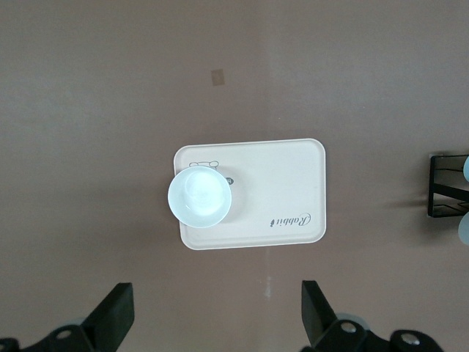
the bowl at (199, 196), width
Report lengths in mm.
121
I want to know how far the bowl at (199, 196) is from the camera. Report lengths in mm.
575
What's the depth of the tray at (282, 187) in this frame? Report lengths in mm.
591
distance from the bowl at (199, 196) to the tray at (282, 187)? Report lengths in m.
0.172
